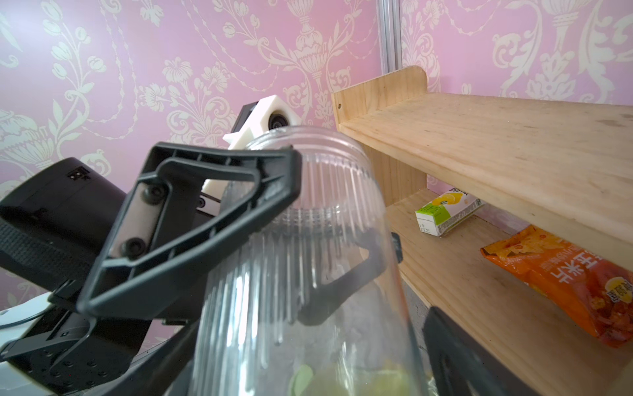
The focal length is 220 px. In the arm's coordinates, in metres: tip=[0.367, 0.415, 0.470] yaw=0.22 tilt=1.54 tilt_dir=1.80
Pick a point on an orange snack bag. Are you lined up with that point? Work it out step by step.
Orange snack bag: at (565, 284)
Where the gripper would land if it went straight down: (318, 320)
Error right in the picture ≈ 0.262 m
Error up in the picture ≈ 0.129 m
Picture right, in the arm's axes = (cos(yaw), sin(yaw)) = (cos(0.22), sin(0.22)) = (0.976, 0.218)
Picture up, in the arm's axes = (-sin(yaw), cos(yaw)) = (-0.218, 0.976)
Move = error right × picture right + error up × picture up = 0.262 × (0.976, 0.218) + 0.129 × (-0.218, 0.976) = (0.228, 0.183) m
Target = tip + move = (0.367, 0.415) + (0.228, 0.183) = (0.595, 0.598) m
Distance to move = √(0.228² + 0.183²) = 0.292 m
Lined up (within 0.02 m)? 0.292 ≥ 0.02, so no
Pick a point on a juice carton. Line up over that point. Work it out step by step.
Juice carton: at (445, 215)
Where the gripper would land if it went straight down: (318, 320)
Error right in the picture ≈ 0.198 m
Error up in the picture ≈ 0.281 m
Picture right, in the arm's axes = (cos(yaw), sin(yaw)) = (cos(0.22), sin(0.22)) = (0.976, 0.218)
Picture up, in the arm's axes = (-sin(yaw), cos(yaw)) = (-0.218, 0.976)
Move = error right × picture right + error up × picture up = 0.198 × (0.976, 0.218) + 0.281 × (-0.218, 0.976) = (0.132, 0.317) m
Target = tip + move = (0.367, 0.415) + (0.132, 0.317) = (0.499, 0.732) m
Distance to move = √(0.132² + 0.317²) = 0.343 m
Already lined up (within 0.02 m)? 0.343 ≥ 0.02, so no
